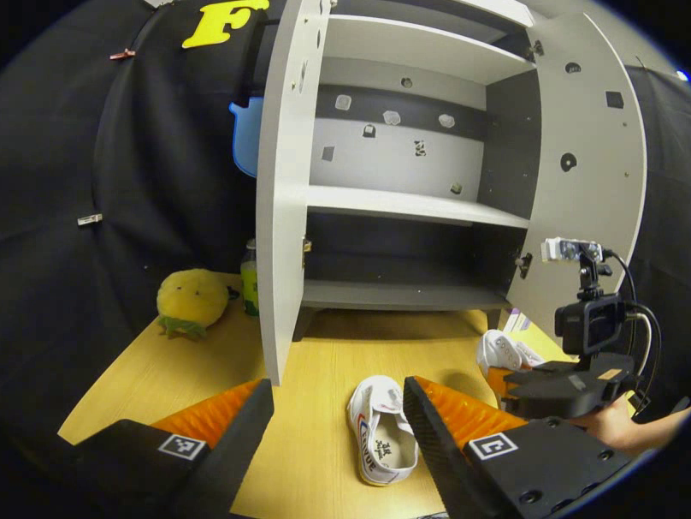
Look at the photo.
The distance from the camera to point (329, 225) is 717 millimeters.
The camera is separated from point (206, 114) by 641 millimeters.
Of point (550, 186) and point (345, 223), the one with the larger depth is point (345, 223).
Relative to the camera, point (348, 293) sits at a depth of 532 millimeters.
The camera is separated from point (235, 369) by 439 millimeters.
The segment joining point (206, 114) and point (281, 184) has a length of 707 millimeters.
